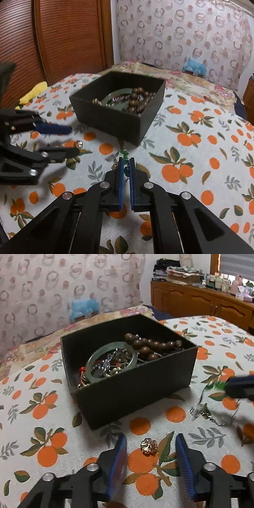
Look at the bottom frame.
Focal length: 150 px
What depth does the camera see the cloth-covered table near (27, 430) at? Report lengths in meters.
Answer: 0.16
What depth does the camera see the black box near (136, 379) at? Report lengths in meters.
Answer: 0.13
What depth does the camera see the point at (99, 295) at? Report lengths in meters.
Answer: 1.78
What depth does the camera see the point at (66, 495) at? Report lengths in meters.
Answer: 0.06
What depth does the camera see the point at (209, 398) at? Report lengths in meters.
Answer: 0.16
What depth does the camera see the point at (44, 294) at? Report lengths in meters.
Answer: 1.47
